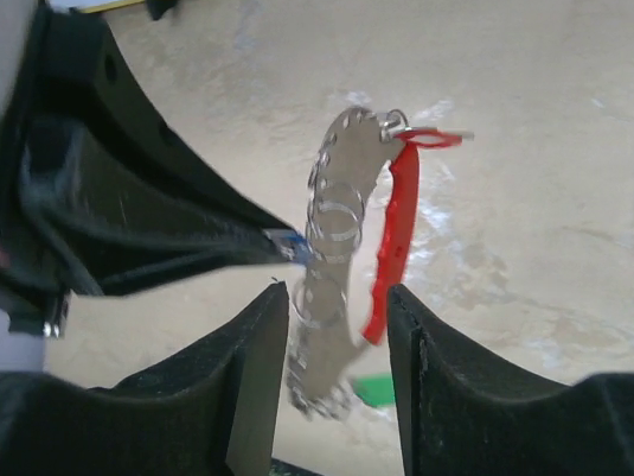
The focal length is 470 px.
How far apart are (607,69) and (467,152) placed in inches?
4.30

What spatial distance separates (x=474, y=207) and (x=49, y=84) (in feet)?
1.014

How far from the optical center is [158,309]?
55.6cm

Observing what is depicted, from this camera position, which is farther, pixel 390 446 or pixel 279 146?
pixel 279 146

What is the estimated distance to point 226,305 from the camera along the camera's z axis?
49.7 cm

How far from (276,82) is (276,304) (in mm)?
385

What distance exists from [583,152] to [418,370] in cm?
29.8

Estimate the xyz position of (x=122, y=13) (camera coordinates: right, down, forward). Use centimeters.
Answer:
(-25.0, -28.8, 61.3)

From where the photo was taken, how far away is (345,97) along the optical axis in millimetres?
427

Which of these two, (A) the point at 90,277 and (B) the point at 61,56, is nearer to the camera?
(B) the point at 61,56

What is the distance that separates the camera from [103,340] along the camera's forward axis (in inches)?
24.13

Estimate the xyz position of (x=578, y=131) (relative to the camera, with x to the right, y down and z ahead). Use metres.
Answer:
(0.186, -0.076, 0.320)

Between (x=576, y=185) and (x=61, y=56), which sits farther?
(x=576, y=185)

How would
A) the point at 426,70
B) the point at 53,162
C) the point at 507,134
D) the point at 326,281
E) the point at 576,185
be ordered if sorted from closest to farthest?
the point at 53,162
the point at 326,281
the point at 576,185
the point at 507,134
the point at 426,70

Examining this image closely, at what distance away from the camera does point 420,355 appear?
0.090 m

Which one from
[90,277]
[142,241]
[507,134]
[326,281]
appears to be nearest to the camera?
[142,241]

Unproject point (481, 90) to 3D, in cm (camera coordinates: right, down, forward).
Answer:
(12.9, -11.5, 35.9)

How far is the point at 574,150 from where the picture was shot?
0.321m

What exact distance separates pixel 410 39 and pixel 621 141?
0.187 meters

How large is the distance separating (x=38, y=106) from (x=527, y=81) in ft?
1.086

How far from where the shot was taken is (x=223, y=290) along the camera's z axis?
50.0cm

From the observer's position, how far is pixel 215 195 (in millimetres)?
170

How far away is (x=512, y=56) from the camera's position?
34.8 centimetres
